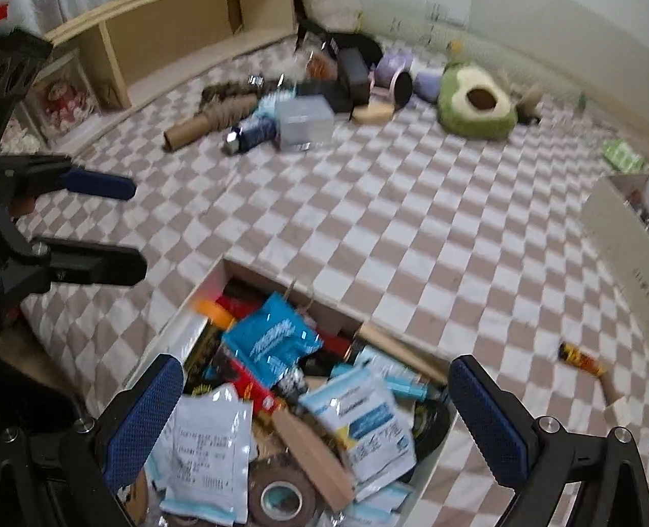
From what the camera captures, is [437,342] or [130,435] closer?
[130,435]

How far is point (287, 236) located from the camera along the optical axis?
1.339 feet

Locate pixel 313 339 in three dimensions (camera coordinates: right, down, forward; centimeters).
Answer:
(-0.9, 6.5, 26.4)

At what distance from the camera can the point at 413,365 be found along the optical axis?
0.26 meters

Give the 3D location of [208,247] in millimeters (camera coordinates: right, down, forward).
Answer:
(-151, -21, 389)

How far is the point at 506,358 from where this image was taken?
299 millimetres

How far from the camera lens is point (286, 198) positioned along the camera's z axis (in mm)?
454

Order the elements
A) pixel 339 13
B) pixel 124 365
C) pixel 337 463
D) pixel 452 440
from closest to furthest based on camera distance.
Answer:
pixel 337 463
pixel 452 440
pixel 124 365
pixel 339 13

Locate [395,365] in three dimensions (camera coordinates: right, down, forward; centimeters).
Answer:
(6.4, 9.1, 26.5)

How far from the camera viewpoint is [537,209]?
0.45 meters

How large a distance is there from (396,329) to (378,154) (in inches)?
13.03

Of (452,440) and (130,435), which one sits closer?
(130,435)

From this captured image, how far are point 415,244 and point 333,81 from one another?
0.44 metres

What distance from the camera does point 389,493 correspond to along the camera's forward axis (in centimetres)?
20.2

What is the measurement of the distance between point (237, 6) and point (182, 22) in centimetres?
28.2

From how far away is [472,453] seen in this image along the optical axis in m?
0.24

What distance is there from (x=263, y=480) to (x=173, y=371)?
5.69 inches

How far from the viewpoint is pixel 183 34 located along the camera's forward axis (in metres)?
0.79

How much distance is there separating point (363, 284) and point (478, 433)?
0.929 ft

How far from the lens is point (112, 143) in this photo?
1.755 ft

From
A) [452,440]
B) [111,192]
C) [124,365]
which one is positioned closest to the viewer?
[111,192]

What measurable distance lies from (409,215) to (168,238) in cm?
33.8

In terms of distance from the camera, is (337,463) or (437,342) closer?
(337,463)
